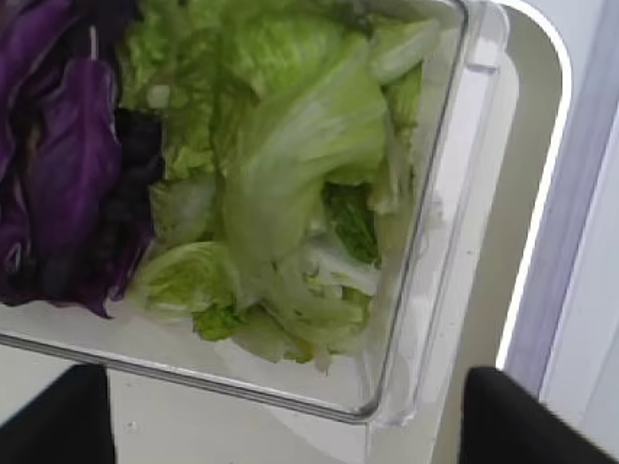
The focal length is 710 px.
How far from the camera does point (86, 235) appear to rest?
23.7cm

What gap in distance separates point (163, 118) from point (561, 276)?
0.512ft

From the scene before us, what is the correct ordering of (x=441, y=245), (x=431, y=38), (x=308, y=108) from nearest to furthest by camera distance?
1. (x=308, y=108)
2. (x=431, y=38)
3. (x=441, y=245)

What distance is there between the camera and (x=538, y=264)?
0.875 ft

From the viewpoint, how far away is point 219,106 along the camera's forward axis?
0.707 ft

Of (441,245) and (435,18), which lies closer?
(435,18)

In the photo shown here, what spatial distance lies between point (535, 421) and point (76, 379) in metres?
0.067

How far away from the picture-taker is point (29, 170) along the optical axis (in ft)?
0.788

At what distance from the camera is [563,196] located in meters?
0.262

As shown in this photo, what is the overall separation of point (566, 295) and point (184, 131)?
0.153m

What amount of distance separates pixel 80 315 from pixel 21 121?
0.261 feet

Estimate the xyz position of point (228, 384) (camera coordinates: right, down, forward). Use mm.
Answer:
(-32, 60, 276)

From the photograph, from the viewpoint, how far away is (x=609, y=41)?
0.254m

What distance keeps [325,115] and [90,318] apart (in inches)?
5.19

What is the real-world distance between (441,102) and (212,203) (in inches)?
3.30

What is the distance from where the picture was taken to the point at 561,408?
0.274 m

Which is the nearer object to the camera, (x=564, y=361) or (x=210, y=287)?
(x=210, y=287)

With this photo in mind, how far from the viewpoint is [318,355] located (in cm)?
24.7

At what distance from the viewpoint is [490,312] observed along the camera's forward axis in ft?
0.868

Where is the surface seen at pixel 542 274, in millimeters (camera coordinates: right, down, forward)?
(87, 16, 267)

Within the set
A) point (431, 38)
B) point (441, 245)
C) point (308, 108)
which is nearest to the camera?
point (308, 108)

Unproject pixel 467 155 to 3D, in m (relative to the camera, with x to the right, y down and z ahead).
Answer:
(0.057, -0.028, 0.259)

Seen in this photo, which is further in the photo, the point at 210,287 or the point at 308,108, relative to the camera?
the point at 210,287
